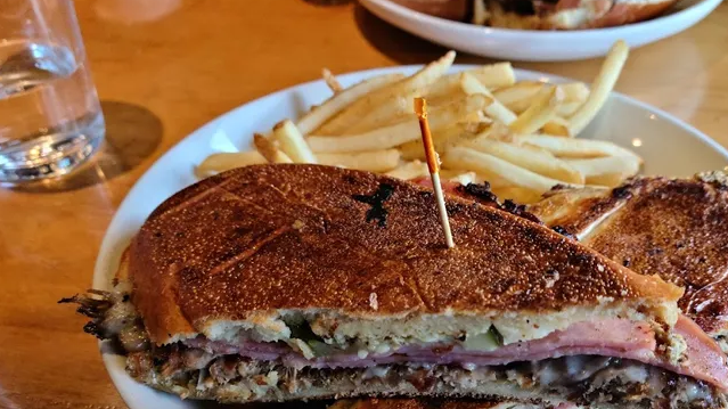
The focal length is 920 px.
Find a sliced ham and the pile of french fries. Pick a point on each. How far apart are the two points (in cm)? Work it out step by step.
Sliced ham: pixel (541, 348), depth ≈ 32.1 cm
Pile of french fries: pixel (459, 127), depth ≈ 41.8 cm
Offset across the image ≈ 9.9 cm
Depth offset = 41.8 − 32.1 = 9.7 cm
Straight-line distance = √(offset across the image² + depth offset²) = √(9.9² + 9.7²) = 13.9 cm
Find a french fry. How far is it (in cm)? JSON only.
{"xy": [402, 128], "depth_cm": 41.6}
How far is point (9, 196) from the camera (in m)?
0.47
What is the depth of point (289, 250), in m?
0.33
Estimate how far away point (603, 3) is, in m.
0.55
